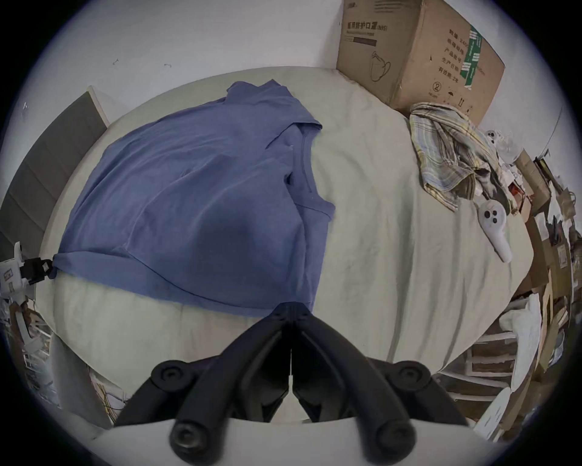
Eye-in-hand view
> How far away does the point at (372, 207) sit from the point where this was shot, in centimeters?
around 19.3 centimeters
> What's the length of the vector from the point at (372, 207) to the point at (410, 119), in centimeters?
around 36.6 centimeters
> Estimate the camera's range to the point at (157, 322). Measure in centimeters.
around 12.5 centimeters
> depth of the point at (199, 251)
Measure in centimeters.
around 16.2 centimeters
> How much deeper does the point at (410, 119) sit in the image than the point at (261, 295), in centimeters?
around 17.1 centimeters
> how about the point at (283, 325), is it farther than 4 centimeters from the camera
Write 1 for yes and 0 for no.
1
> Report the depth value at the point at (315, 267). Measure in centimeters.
around 15.9 centimeters
